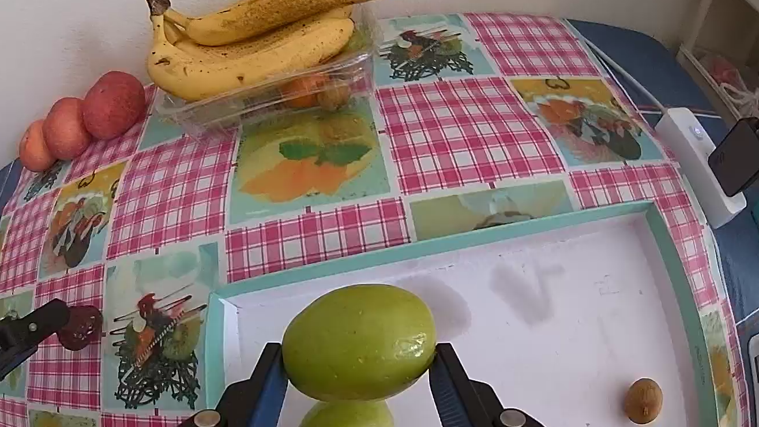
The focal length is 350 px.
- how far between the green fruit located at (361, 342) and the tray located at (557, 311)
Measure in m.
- 0.147 m
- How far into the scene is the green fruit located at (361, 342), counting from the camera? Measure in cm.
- 10.3 cm
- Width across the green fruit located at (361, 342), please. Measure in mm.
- 49 mm
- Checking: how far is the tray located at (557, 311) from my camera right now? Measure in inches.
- 7.4 in
